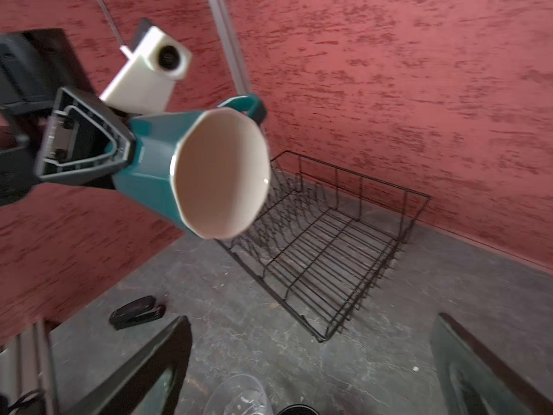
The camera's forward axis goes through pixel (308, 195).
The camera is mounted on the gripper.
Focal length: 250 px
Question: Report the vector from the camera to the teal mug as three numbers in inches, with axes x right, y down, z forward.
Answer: (-2.6, -0.8, 5.6)

